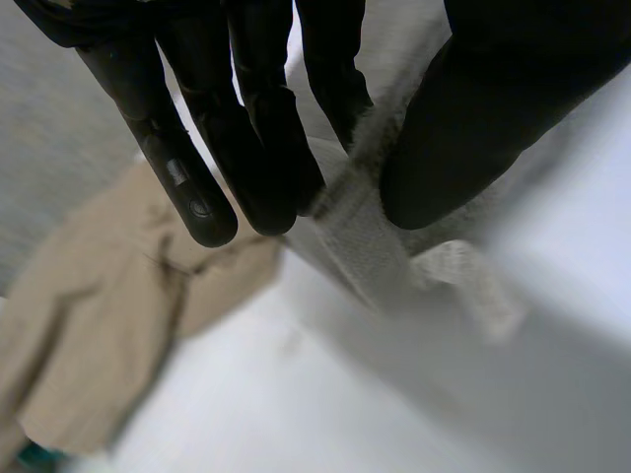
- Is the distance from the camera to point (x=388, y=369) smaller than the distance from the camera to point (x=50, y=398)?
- yes
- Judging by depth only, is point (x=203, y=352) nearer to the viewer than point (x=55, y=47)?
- yes
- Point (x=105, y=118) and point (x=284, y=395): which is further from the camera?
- I think point (x=105, y=118).
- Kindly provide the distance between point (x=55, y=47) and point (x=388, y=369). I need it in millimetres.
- My estimate is 666 millimetres.
